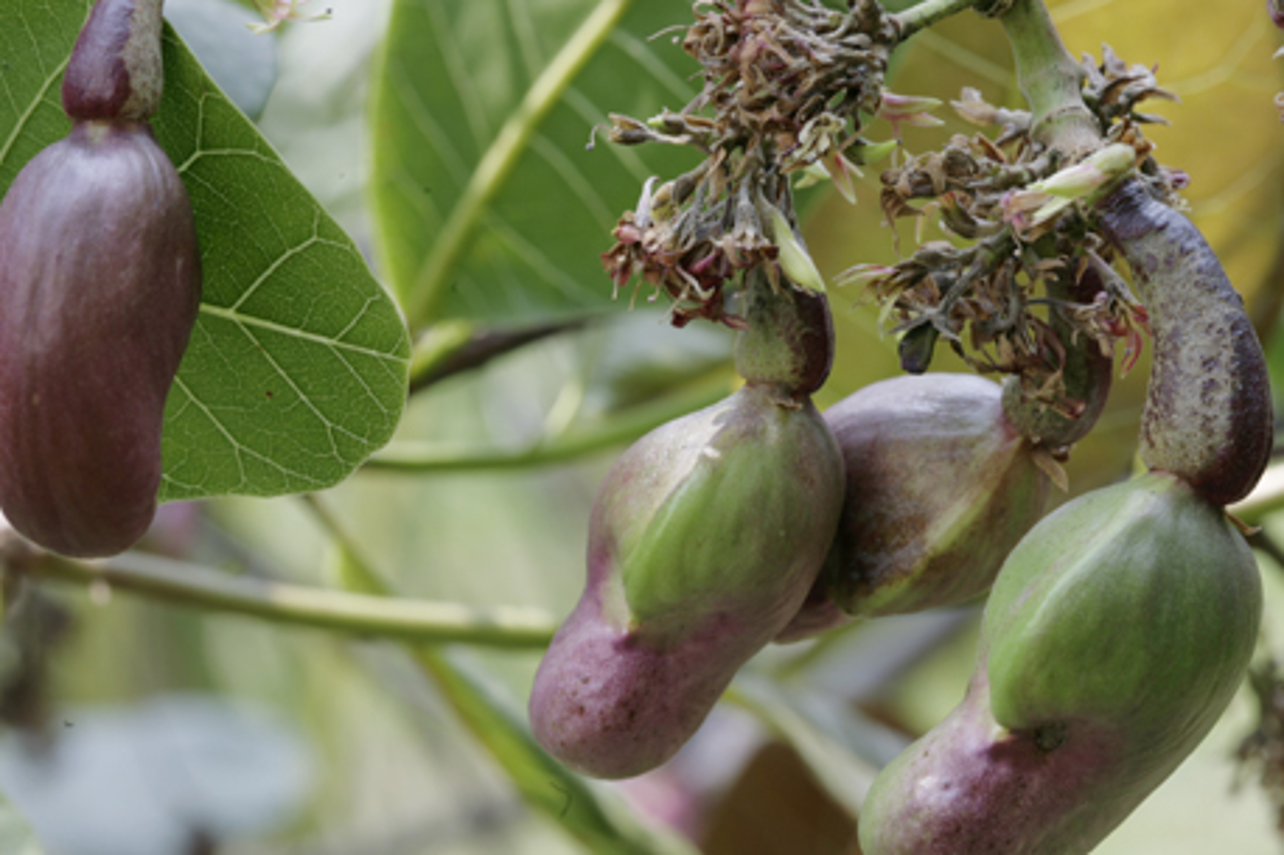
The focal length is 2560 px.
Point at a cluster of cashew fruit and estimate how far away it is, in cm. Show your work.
Location: (946, 536)
Edges: (542, 665), (1265, 463)
Apparent size = √((1265 - 542)² + (665 - 463)²) = 751 px
Actual size ≈ 6.3 cm
Depth = focal length · actual size / apparent size = 2560 · 6.3 / 751 = 21.5 cm
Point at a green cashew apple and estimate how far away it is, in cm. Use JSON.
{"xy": [1072, 693], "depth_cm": 20.6}
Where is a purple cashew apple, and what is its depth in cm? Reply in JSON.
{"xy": [91, 290], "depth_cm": 21.1}
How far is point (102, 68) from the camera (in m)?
0.218
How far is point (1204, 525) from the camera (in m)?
0.209
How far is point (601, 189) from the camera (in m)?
0.342
